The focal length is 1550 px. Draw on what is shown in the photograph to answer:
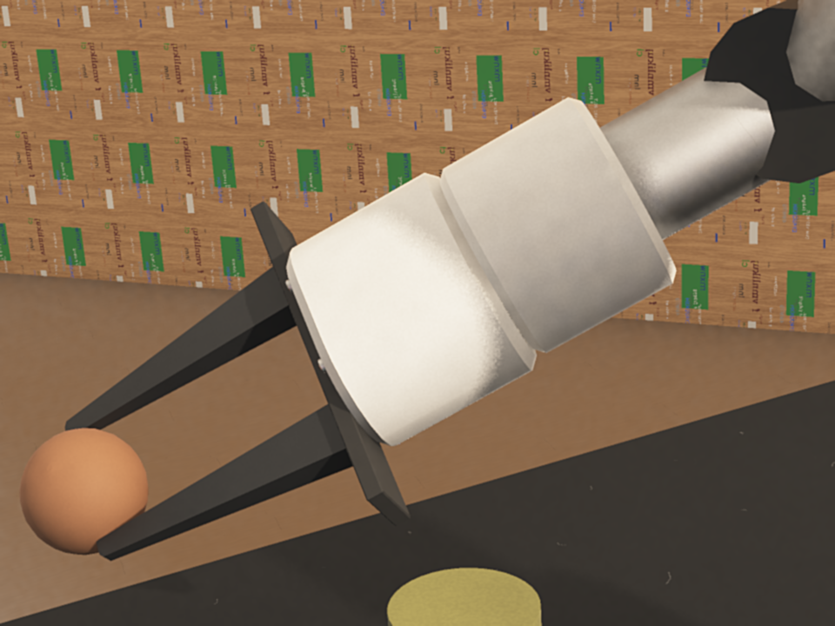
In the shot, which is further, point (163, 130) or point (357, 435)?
point (163, 130)

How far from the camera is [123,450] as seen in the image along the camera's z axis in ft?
1.712

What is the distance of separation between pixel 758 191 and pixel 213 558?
128.2 cm

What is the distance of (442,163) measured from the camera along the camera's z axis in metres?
3.124

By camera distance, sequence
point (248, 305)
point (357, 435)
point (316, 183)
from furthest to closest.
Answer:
point (316, 183), point (248, 305), point (357, 435)

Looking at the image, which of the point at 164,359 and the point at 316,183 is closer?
the point at 164,359

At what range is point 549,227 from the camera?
473 millimetres

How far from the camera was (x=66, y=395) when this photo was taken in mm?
2887

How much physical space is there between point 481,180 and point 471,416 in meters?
2.218

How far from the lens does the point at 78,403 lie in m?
2.845

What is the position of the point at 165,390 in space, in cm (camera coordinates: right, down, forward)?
(-8.7, 2.7, 53.7)

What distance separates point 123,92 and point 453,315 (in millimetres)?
2961

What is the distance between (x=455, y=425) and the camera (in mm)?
2660

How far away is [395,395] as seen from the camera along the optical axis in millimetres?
484

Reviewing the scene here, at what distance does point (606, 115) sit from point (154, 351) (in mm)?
999

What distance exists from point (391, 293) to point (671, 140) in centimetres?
9.9

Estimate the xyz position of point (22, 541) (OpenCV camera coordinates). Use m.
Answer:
(-0.599, 0.346, 2.351)

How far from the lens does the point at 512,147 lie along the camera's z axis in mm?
488

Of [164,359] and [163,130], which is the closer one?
[164,359]

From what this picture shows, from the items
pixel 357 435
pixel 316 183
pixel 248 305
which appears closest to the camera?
pixel 357 435

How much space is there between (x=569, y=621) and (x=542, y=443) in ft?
6.517

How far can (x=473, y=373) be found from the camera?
48.6cm

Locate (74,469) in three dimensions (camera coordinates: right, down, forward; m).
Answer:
(-0.113, 0.051, 0.509)
